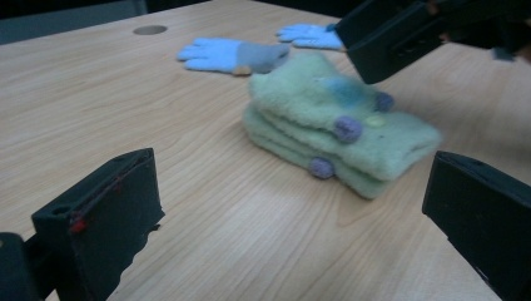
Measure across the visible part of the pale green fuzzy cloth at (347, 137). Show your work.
Real size ≈ 10.7 cm
Edge pixels: (252, 75), (401, 172)
Apparent size = √((401 − 252)² + (172 − 75)²) = 178 px
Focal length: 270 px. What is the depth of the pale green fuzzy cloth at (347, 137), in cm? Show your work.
Depth = focal length × real size / apparent size = 270 × 10.7 / 178 = 16.2 cm
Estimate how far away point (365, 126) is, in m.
0.163
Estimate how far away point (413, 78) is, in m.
0.293
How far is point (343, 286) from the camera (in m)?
0.123
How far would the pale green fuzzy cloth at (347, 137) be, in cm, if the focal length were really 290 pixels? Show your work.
Depth = focal length × real size / apparent size = 290 × 10.7 / 178 = 17.4 cm
